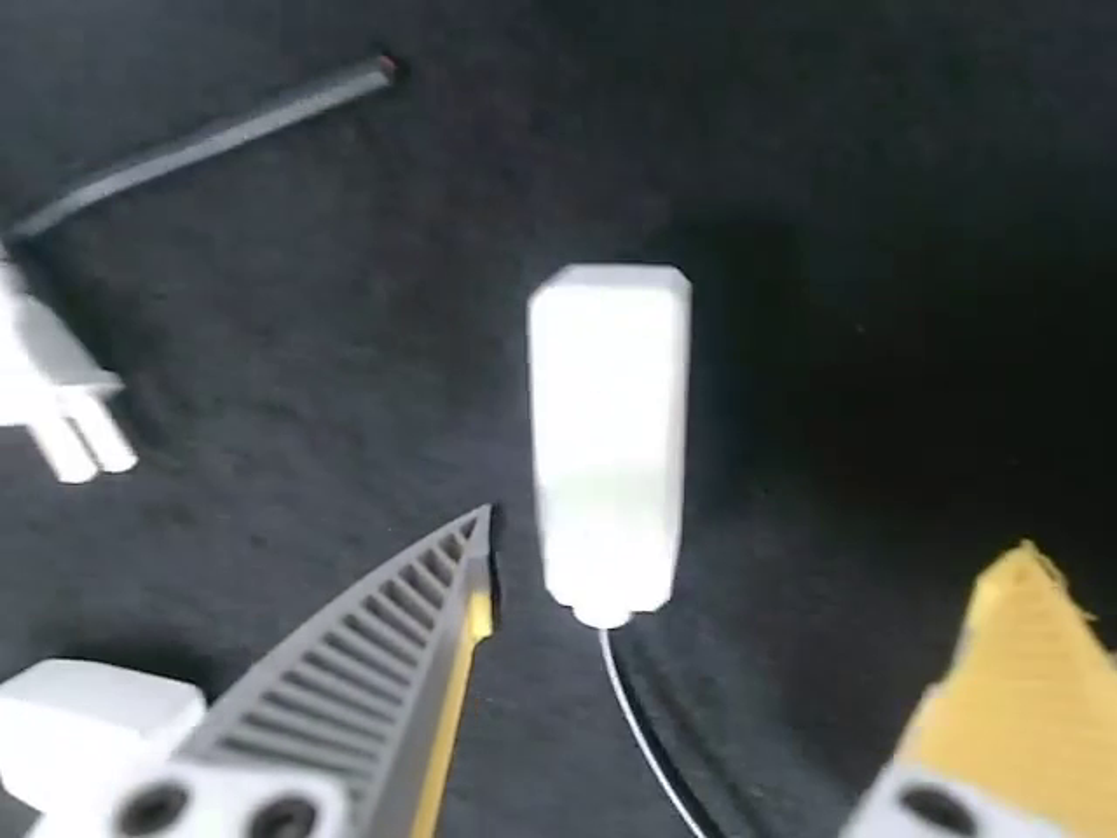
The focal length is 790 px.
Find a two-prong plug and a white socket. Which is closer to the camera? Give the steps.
Two-prong plug: pixel (53, 393), depth ≈ 15.5 cm
White socket: pixel (609, 437), depth ≈ 11.3 cm
Compare the depths: 11.3 < 15.5
Answer: white socket
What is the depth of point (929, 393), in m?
0.127
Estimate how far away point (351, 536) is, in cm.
16.3
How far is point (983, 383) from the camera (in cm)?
12.4
